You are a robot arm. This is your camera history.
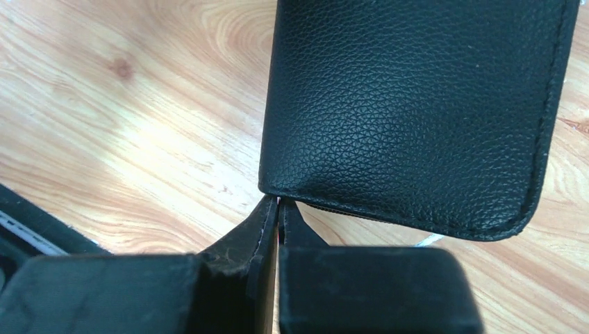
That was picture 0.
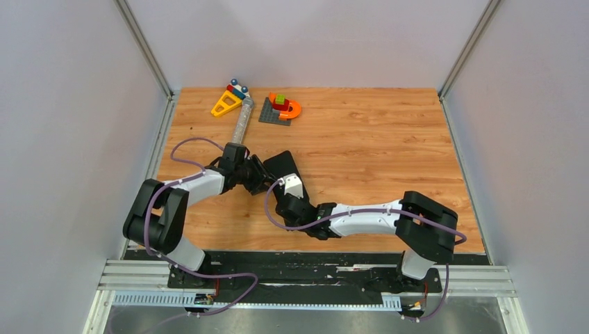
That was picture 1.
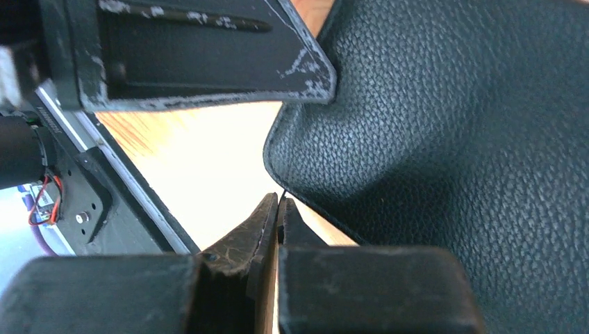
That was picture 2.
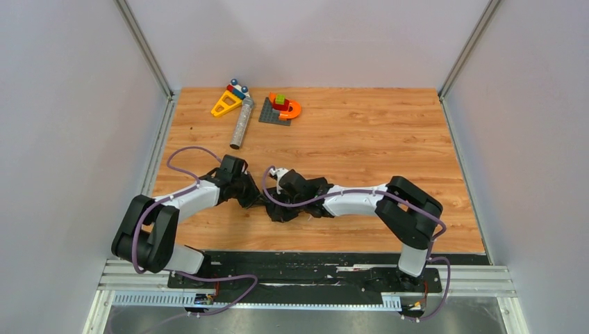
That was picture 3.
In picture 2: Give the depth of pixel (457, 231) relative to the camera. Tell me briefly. Depth: 11.9 cm.
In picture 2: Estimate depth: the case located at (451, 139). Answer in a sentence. That's 11.5 cm.
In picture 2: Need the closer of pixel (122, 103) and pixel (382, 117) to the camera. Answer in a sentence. I'd say pixel (122, 103).
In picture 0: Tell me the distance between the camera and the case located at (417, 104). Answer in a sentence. I'd estimate 13.0 cm.
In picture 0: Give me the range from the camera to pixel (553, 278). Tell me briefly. Roughly 15.5 cm from the viewpoint.
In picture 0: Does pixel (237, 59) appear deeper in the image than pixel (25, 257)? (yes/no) No.
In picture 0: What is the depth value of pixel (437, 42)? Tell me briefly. Looks like 12.9 cm.
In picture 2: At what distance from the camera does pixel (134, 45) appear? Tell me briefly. 8.0 cm or so.
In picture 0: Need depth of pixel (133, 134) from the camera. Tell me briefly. 19.0 cm from the camera.
